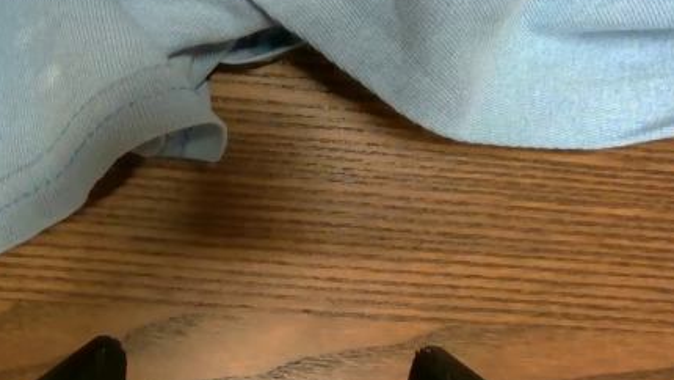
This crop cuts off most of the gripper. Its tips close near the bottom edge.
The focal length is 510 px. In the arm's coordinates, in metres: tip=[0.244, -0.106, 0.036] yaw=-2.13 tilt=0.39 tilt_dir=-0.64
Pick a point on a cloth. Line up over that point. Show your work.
Cloth: pixel (549, 24)
Going straight down, the gripper lands at: (262, 295)
Error right in the picture ~ 0.073 m
Error up in the picture ~ 0.073 m
Picture right, in the arm's axes = (cos(yaw), sin(yaw)) = (cos(-2.13), sin(-2.13)) = (-0.531, -0.848)
Picture up, in the arm's axes = (-sin(yaw), cos(yaw)) = (0.848, -0.531)
Move = error right * picture right + error up * picture up = 0.073 * (-0.531, -0.848) + 0.073 * (0.848, -0.531) = (0.023, -0.101) m
Goal = tip + move = (0.244, -0.106) + (0.023, -0.101) = (0.267, -0.207) m
Distance to move = sqrt(0.023**2 + (-0.101)**2) = 0.104 m
Lined up before the move (within 0.02 m)? 0.104 >= 0.02, so no
